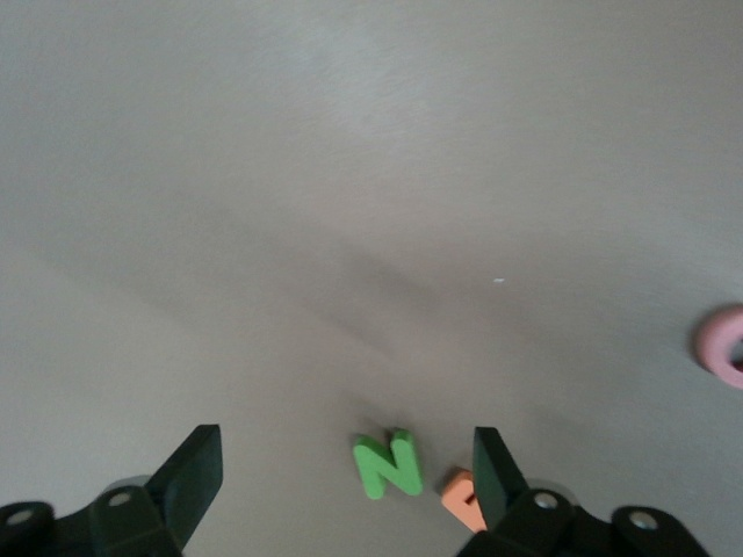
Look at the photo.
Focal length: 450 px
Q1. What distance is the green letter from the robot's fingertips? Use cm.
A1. I estimate 7.4 centimeters.

